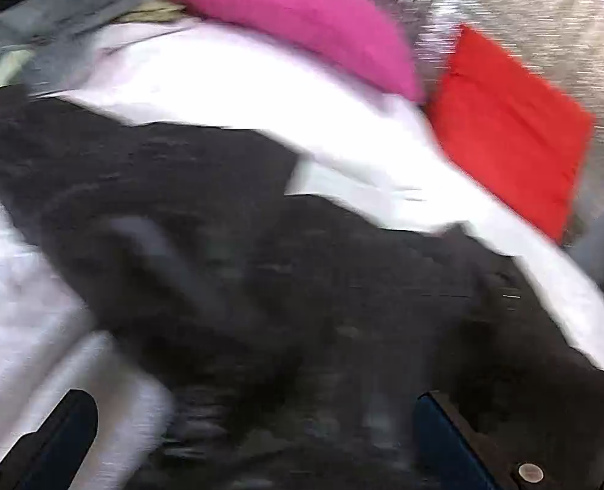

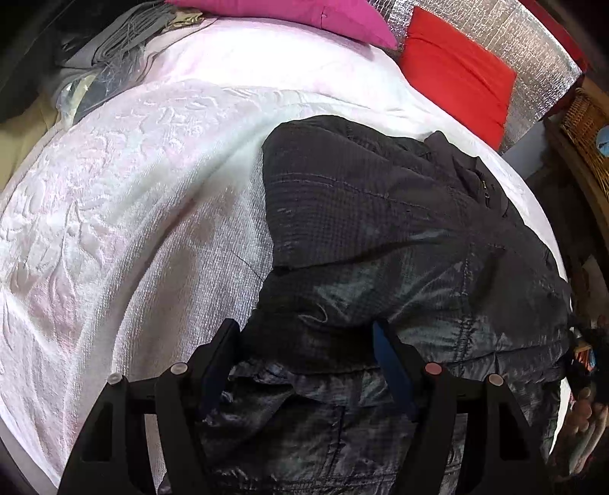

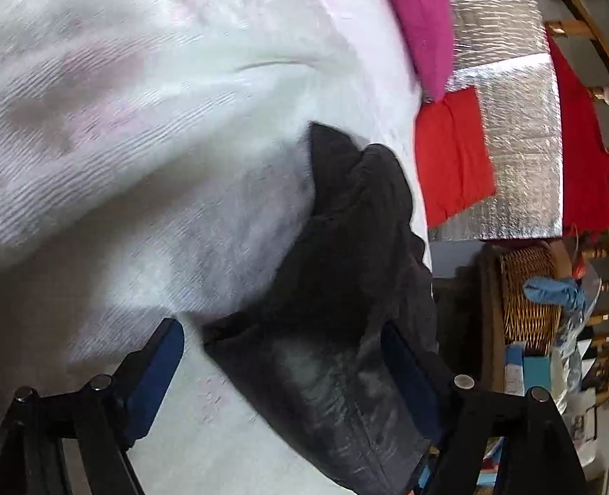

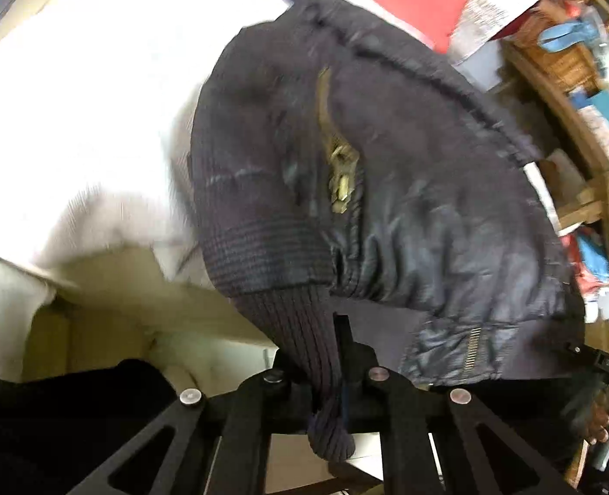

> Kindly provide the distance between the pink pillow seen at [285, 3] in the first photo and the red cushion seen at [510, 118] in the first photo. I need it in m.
around 0.542 m
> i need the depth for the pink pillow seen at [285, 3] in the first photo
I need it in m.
around 0.409 m
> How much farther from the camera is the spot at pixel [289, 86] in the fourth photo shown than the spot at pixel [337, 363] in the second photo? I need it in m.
0.065 m
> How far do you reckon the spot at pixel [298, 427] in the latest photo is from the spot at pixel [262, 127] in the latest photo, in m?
around 0.148 m
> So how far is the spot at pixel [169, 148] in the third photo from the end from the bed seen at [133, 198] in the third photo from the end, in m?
around 0.082 m
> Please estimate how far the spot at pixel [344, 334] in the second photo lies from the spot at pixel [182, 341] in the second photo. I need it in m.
around 0.111 m
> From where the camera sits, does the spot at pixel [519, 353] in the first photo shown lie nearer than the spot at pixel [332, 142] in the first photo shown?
yep
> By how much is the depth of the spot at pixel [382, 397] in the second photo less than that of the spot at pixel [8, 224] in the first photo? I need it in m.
0.083 m
